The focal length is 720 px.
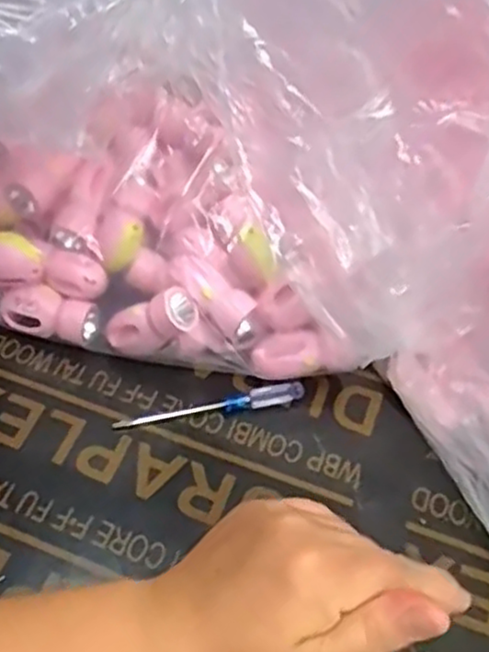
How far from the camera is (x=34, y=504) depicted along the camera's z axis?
414mm

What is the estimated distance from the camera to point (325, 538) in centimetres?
30.3

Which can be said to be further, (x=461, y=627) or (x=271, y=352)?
(x=271, y=352)

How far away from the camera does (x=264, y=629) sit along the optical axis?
28.7cm

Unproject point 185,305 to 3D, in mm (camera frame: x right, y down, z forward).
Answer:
(-38, -12, 455)

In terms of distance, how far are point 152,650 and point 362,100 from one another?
349 millimetres

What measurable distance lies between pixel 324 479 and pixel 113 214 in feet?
0.742

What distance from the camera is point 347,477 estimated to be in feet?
1.489

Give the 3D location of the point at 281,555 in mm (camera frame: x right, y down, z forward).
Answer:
(15, 97, 298)

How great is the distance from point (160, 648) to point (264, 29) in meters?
0.337

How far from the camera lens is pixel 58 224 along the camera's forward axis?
490 millimetres

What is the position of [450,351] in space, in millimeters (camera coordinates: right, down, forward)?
(127, 17, 465)

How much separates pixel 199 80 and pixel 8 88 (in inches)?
4.27

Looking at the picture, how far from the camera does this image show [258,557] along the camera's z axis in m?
0.301

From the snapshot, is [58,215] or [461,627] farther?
[58,215]

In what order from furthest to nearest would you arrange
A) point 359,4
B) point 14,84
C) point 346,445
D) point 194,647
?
point 346,445 > point 359,4 > point 14,84 > point 194,647

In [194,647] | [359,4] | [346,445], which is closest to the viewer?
[194,647]

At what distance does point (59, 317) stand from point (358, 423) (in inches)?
8.39

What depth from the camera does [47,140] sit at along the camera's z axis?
37.4 centimetres

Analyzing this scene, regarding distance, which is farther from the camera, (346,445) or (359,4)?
(346,445)

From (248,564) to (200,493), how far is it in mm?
133

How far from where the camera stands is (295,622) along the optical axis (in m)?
0.287

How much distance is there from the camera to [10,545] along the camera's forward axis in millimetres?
399
